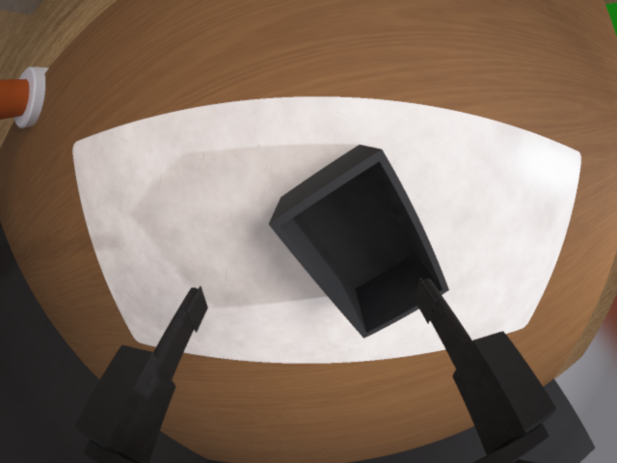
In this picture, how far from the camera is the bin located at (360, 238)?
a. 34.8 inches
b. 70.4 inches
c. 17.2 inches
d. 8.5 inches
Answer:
d.
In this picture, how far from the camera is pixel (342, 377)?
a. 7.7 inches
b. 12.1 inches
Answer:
b.
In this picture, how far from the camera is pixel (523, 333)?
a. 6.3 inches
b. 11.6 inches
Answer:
b.
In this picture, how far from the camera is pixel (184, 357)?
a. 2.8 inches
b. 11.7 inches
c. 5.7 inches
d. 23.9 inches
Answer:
b.
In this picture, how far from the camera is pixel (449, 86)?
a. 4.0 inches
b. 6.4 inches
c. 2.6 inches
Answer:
b.
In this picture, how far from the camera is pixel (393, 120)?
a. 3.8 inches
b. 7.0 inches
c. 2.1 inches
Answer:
b.
